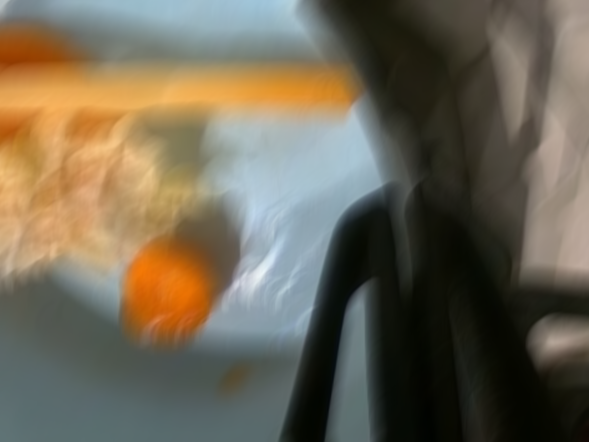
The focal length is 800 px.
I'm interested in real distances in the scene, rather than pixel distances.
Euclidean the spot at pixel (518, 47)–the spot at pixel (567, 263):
10.9 inches
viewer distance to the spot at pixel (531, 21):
27.6 inches
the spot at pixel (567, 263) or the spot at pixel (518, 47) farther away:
the spot at pixel (567, 263)
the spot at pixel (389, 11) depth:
26.7 inches
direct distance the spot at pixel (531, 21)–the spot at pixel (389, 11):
5.1 inches
